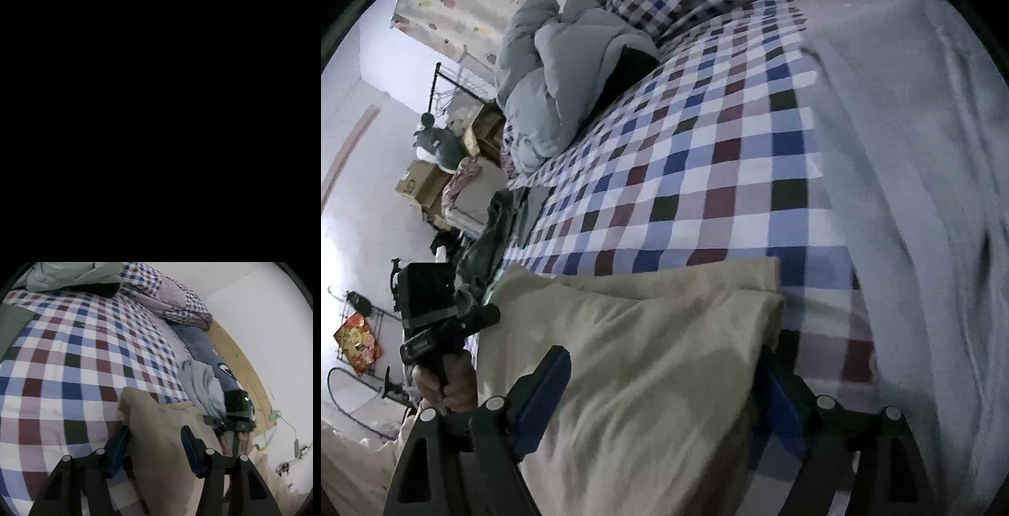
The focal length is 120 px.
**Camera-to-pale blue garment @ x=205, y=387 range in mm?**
397

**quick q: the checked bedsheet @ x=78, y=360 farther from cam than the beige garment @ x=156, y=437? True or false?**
true

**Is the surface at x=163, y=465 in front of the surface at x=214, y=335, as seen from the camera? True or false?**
true

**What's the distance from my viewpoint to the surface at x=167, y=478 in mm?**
92

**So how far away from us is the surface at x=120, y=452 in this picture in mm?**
79

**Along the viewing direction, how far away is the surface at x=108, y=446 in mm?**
78

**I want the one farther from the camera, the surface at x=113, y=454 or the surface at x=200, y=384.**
surface at x=200, y=384

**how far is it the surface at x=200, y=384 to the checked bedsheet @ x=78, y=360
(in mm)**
362

